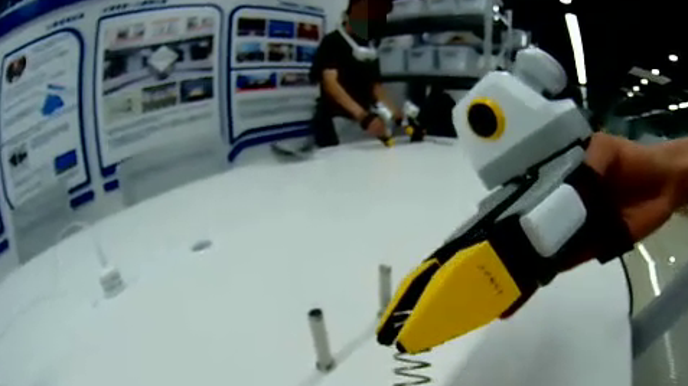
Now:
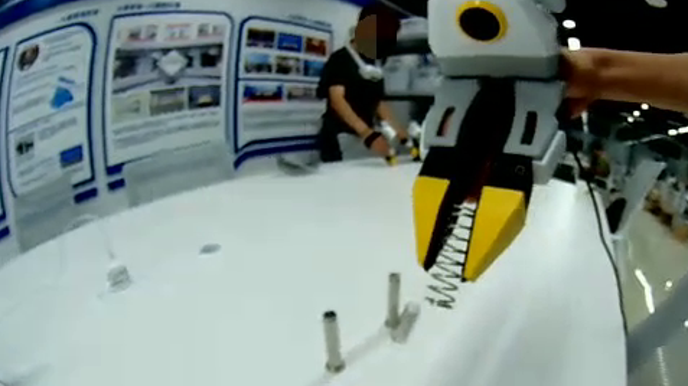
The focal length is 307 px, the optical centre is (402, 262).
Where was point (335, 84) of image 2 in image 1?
[328, 68]
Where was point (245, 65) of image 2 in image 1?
[237, 55]
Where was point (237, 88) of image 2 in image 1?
[229, 78]
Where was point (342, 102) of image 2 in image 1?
[336, 86]
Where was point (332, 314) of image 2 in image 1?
[318, 312]
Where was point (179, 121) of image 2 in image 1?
[172, 116]
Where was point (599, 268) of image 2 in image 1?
hidden
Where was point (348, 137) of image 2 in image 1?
[343, 120]
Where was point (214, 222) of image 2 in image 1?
[207, 217]
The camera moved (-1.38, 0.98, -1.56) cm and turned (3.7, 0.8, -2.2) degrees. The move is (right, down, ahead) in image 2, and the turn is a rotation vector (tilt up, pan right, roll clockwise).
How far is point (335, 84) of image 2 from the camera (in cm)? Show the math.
In image 1: (328, 68)
Lens distortion: too large to triangulate
Depth ≈ 129.0 cm
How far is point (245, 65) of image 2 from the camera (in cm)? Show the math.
In image 1: (237, 55)
Lens distortion: too large to triangulate
Depth ≈ 168.9 cm
